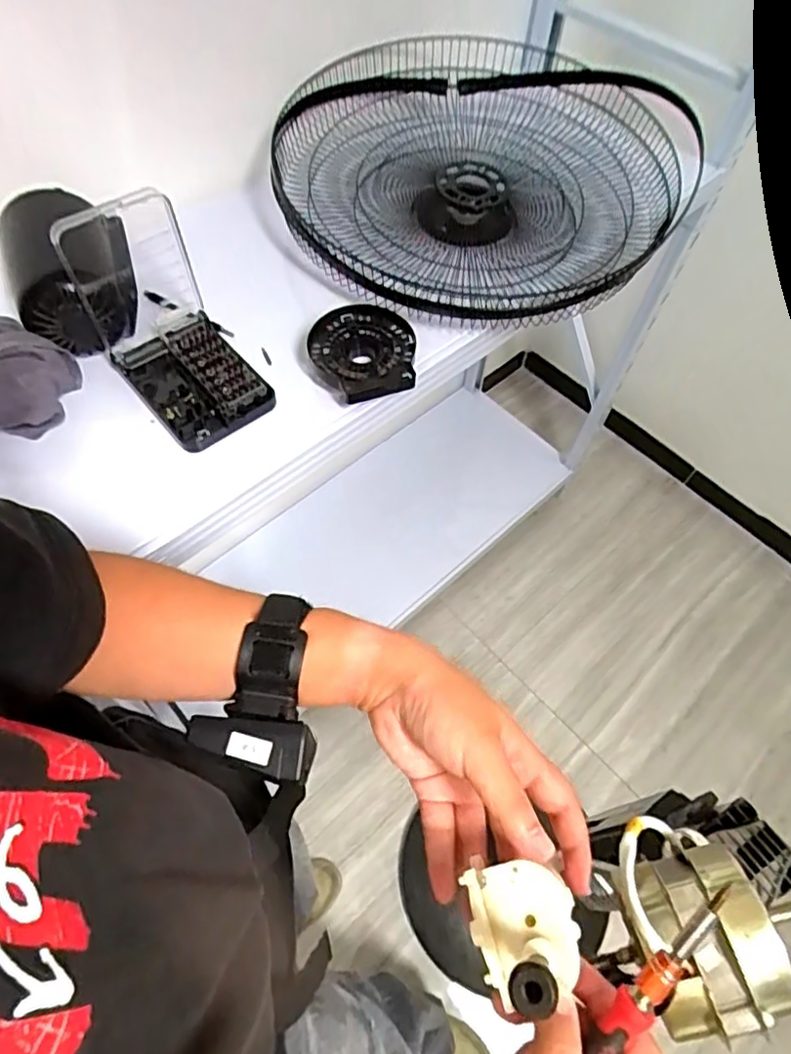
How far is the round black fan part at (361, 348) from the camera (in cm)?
66.9
